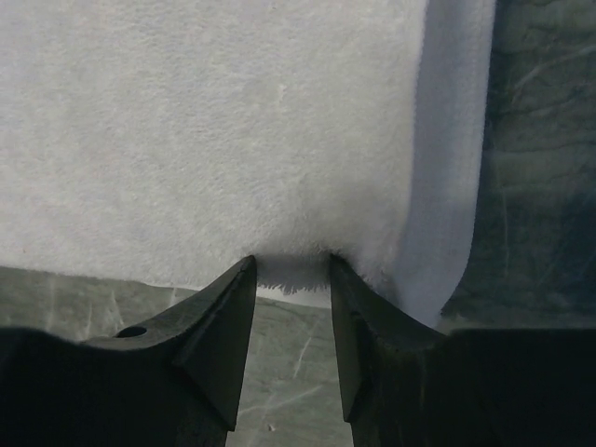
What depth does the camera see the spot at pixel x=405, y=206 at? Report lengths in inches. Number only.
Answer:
5
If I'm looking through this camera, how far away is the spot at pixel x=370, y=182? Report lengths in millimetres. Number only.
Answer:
137
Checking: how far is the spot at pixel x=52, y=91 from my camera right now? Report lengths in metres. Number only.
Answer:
0.15
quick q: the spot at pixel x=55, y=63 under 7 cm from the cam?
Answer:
no
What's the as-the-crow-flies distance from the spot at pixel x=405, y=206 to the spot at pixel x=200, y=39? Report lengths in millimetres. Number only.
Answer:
96
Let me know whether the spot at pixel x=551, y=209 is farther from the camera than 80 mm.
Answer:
yes
